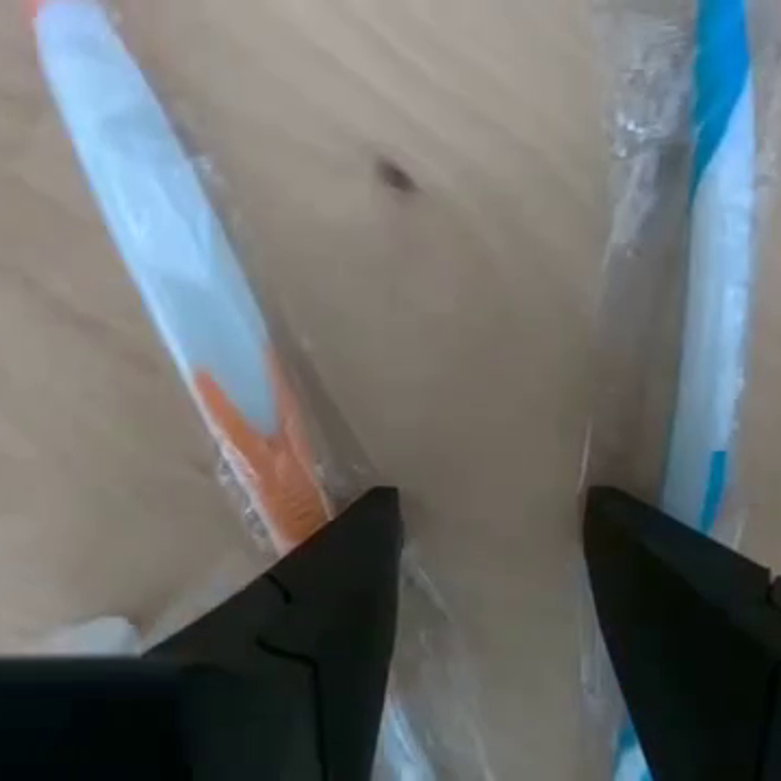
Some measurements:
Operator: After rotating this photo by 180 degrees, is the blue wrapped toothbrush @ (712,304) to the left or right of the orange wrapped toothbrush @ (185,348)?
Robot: left
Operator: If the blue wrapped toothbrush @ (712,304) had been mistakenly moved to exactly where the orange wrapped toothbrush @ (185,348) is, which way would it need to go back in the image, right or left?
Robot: right
